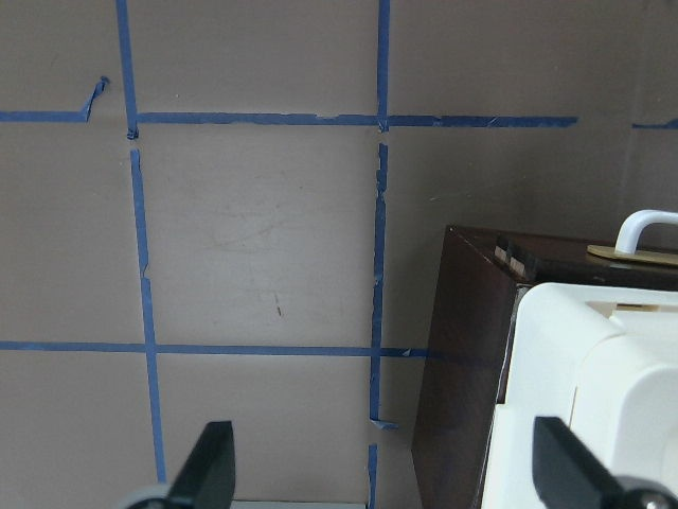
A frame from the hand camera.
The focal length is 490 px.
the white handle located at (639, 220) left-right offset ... right 0.19 m
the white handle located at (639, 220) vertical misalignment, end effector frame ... up 0.06 m
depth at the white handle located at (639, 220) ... 0.34 m
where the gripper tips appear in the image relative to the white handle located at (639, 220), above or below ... below
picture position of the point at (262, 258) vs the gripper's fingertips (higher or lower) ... higher
